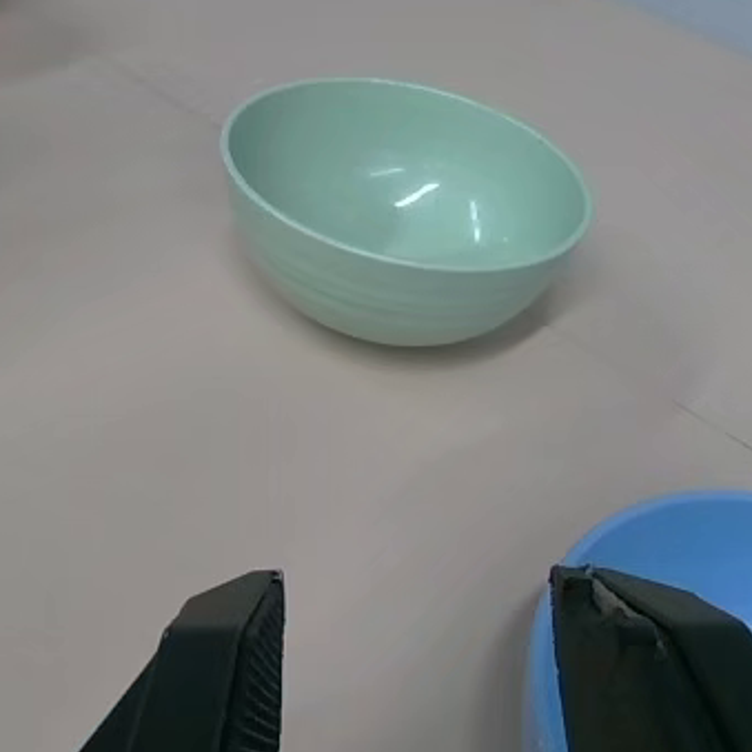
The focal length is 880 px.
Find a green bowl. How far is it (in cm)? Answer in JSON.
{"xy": [409, 214], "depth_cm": 34.6}
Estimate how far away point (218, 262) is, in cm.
32.4
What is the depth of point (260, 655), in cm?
8.2
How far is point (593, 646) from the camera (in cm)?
8.5
